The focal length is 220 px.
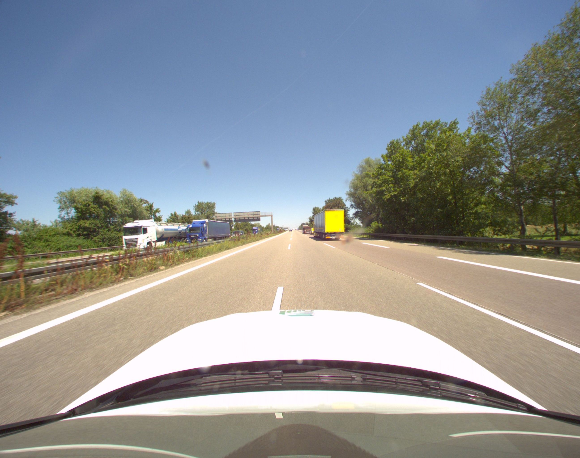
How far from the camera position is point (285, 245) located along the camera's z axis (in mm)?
22064

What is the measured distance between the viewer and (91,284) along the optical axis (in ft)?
22.1

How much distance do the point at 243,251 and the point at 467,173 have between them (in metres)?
19.8

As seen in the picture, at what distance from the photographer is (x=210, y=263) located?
1070 cm

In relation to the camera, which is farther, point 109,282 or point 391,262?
point 391,262

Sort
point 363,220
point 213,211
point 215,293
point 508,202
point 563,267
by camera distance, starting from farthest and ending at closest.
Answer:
point 213,211 → point 363,220 → point 508,202 → point 563,267 → point 215,293

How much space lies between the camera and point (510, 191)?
14.7 meters

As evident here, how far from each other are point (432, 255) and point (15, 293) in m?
15.0

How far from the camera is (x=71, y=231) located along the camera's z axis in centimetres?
3086

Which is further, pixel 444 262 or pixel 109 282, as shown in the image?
pixel 444 262

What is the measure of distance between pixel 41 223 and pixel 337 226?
118 ft

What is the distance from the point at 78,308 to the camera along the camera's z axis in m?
4.56

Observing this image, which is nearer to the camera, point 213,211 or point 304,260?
point 304,260

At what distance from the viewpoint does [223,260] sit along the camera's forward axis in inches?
458

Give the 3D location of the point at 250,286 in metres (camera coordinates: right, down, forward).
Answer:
(-1.20, 1.60, 5.99)

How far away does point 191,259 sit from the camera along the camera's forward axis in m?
12.7

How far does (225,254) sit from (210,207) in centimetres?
6963

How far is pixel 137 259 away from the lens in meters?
9.42

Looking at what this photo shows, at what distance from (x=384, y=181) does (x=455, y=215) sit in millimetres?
9257

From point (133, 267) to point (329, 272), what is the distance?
792cm

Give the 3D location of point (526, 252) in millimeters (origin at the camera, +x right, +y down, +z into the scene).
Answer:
(12397, 1290, 11571)

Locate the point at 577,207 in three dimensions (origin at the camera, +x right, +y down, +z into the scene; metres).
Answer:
(14.85, -1.06, 11.38)

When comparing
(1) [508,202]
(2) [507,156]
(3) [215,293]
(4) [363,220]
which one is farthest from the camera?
(4) [363,220]
